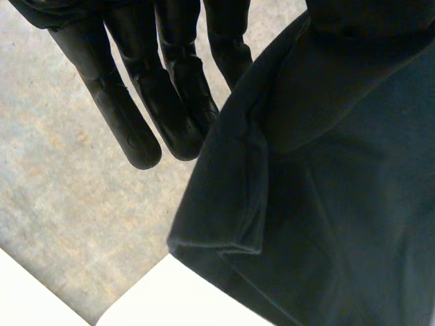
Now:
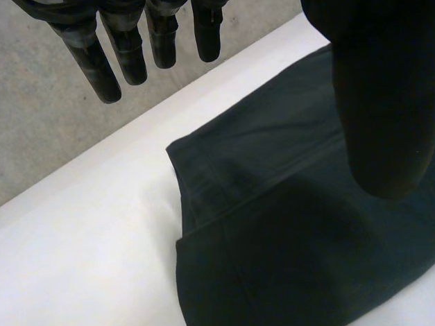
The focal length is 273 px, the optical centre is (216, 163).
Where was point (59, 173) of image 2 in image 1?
[153, 274]
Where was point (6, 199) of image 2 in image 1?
[115, 299]
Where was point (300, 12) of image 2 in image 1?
hidden
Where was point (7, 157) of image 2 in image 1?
[116, 266]
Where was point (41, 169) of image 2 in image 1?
[139, 272]
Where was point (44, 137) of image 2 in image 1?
[140, 247]
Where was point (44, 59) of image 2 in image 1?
[140, 190]
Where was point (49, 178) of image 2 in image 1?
[146, 280]
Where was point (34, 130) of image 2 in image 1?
[133, 242]
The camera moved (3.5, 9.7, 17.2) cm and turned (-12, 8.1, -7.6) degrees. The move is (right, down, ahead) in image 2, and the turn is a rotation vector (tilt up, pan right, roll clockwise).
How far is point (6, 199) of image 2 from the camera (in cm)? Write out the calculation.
In image 1: (115, 299)
Lens distortion: small
Corrected for the turn = (115, 299) rotated by (12, -8.1, 7.6) degrees = (64, 224)
Shift in x = 64 - 6 = 58 px
Pixels from centre = 64 - 216 = -152 px
Depth = (focal length · move right - pixels from centre · move ahead) / shift = (273 · 3.5 - (-152) · 17.2) / 58 = (955.5 - (-2614.4)) / 58 = 3569.9 / 58 = 61.6 cm
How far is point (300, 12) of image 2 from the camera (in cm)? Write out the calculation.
In image 1: hidden, so can't triangulate
Depth ≈ 77.8 cm
